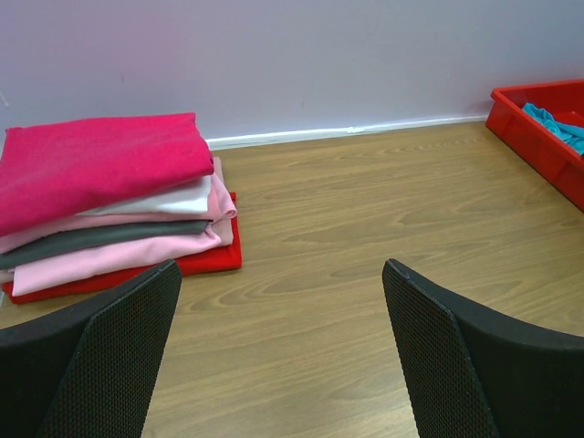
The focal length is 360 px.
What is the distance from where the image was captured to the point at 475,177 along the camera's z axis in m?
0.652

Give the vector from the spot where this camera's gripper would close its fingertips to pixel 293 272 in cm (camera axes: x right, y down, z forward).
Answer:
(0.5, 4.8, 33.7)

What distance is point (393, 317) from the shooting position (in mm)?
137

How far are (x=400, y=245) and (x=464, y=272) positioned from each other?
0.318 feet

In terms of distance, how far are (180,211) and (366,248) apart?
267mm

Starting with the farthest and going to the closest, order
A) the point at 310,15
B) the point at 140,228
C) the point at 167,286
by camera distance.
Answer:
1. the point at 310,15
2. the point at 140,228
3. the point at 167,286

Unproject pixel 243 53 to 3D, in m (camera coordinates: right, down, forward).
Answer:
(-0.084, -0.277, 0.580)

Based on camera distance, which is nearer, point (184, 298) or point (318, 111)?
point (184, 298)

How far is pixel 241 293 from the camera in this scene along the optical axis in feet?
1.511

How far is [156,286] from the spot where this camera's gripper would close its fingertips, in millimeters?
49

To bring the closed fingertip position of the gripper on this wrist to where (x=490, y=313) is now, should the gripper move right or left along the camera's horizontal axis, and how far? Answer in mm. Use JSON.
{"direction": "right", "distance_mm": 56}

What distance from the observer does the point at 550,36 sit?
0.701 metres

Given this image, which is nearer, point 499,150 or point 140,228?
point 140,228

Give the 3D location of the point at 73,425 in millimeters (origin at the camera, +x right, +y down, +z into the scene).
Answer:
(-50, 45, 79)

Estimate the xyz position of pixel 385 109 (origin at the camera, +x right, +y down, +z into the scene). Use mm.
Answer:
(187, -232, 730)

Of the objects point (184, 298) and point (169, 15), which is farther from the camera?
point (169, 15)

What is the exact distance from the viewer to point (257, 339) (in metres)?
0.421

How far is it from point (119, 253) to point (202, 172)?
0.454ft

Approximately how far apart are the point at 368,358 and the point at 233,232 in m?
0.243

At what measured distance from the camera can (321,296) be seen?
0.465 meters

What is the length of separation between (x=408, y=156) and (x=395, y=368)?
415 mm

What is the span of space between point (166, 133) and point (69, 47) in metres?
0.216

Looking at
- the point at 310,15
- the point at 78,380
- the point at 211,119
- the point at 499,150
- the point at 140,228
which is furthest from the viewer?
the point at 499,150

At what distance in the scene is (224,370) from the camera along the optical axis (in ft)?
1.292

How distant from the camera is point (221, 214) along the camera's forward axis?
0.475m

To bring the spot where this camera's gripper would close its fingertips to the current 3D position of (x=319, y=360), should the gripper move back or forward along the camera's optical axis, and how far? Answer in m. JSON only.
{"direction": "forward", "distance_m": 0.260}

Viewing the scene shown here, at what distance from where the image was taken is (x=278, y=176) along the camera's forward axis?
2.022 ft
